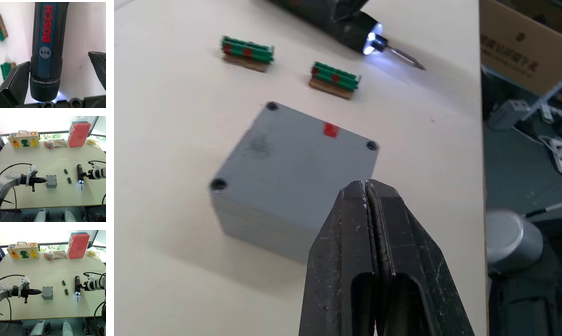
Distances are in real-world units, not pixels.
### I'm wondering how far pixel [373, 77] is from pixel [458, 111]. Use a full sentence.
The real-world distance between pixel [458, 111] and pixel [373, 77] is approximately 10.3 cm.

### For this photo, is pixel [235, 225] or pixel [547, 279] closer to the camera? Use a full sentence.
Comparing pixel [235, 225] with pixel [547, 279], the nearer to the camera is pixel [235, 225].

### Distance from camera to the lid at [297, 163]: does it exceed 30 cm?
no

